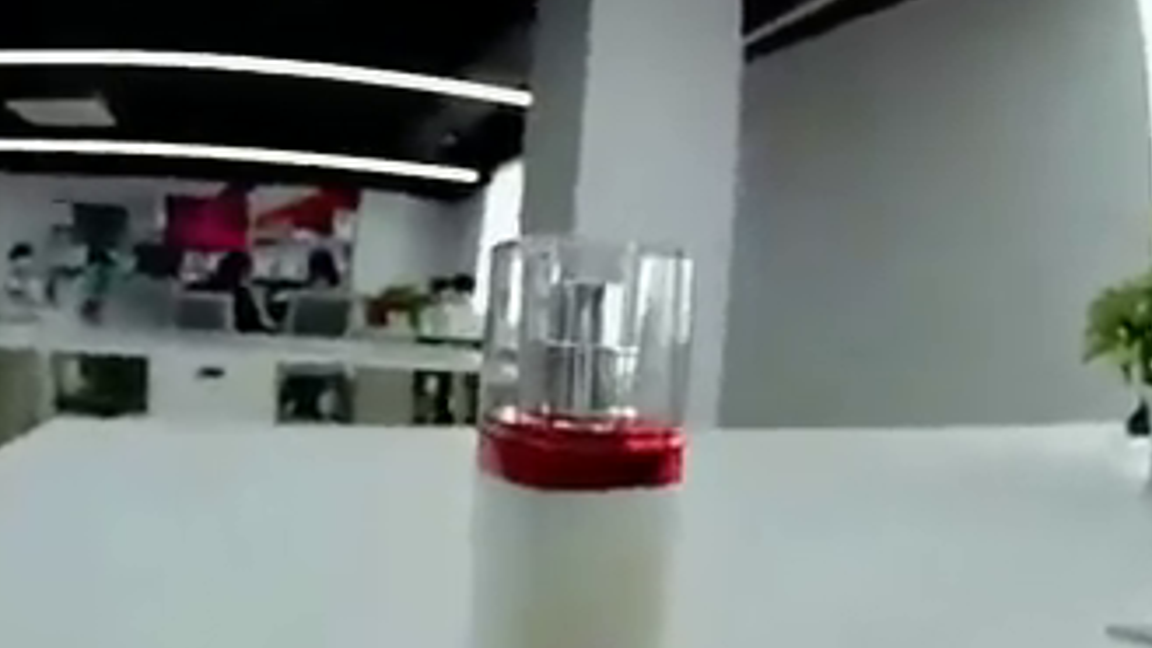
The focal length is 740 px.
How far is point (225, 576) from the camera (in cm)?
35.9
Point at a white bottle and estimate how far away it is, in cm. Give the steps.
Location: (579, 446)
Edges: (473, 580), (669, 592)
Size in pixels = sqrt((669 - 473)^2 + (592 - 580)^2) = 196 px
True size: about 4.0 cm
Distance = focal length * true size / size in pixels = 740 * 4.0 / 196 = 15.1 cm
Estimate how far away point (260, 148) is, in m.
4.844
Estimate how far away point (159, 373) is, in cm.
188.5
